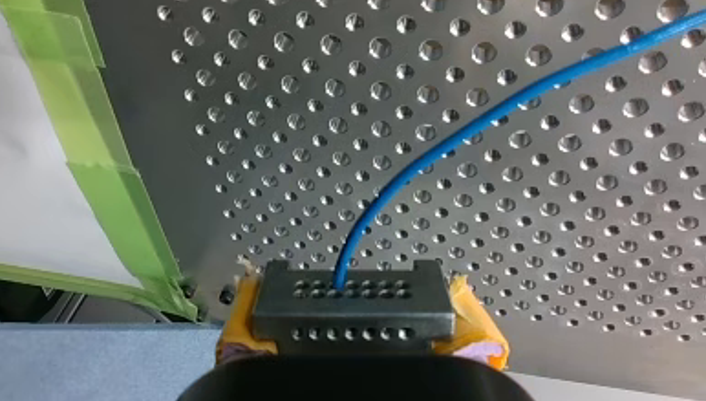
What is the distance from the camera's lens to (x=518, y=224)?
27.9 cm

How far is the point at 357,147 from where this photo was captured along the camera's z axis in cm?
26.5

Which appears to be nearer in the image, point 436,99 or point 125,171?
point 436,99

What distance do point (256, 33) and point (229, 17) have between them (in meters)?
0.013

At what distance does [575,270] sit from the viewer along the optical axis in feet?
0.969

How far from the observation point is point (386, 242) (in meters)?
0.313

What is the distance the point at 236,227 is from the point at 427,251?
0.372 ft

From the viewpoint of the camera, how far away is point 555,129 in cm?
23.5

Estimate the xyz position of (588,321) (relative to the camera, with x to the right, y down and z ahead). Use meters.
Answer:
(0.137, 0.070, 0.322)

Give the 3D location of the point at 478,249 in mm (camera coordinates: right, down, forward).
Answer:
(68, 27, 298)

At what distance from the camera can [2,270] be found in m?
0.442

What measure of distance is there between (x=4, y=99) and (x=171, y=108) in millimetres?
97

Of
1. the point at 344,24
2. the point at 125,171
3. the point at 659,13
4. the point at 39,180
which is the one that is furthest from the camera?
the point at 39,180

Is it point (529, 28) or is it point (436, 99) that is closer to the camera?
point (529, 28)

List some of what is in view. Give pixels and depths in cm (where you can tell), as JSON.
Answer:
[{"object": "blue cable", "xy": [463, 129]}, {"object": "perforated table", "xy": [593, 286], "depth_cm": 29.9}]

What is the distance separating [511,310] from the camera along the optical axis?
0.330 metres

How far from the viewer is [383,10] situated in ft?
0.699

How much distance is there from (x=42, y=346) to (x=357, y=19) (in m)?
0.375
